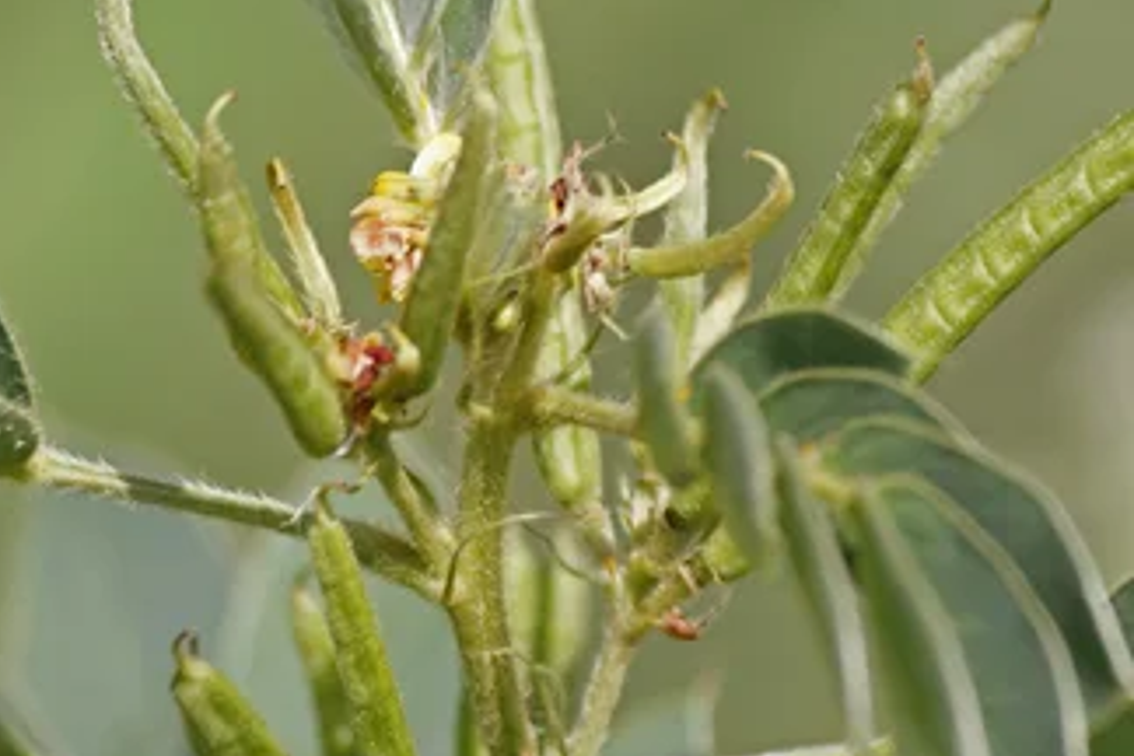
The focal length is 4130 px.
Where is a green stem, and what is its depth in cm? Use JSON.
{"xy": [225, 509], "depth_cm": 16.8}
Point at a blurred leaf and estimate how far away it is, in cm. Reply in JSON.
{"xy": [978, 701], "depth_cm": 14.9}
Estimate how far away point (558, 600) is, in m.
0.188
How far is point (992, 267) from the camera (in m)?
0.167
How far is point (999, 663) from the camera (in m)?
0.150
